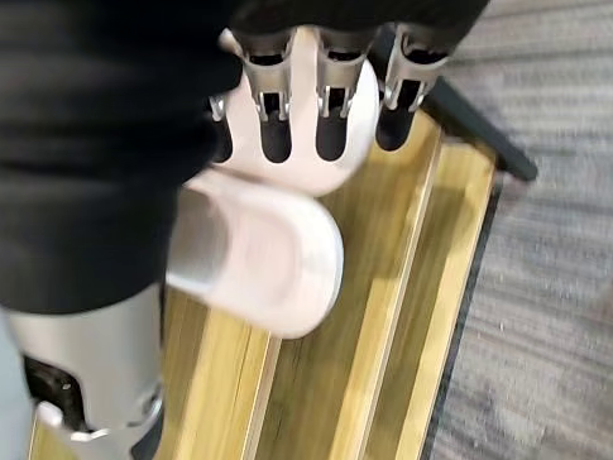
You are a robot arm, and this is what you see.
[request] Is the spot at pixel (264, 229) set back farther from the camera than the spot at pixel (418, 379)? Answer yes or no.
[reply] No.
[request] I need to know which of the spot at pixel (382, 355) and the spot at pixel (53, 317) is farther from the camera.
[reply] The spot at pixel (382, 355).
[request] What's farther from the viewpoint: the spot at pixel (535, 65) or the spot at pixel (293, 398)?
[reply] The spot at pixel (535, 65).
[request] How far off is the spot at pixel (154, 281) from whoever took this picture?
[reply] 2.4 inches.
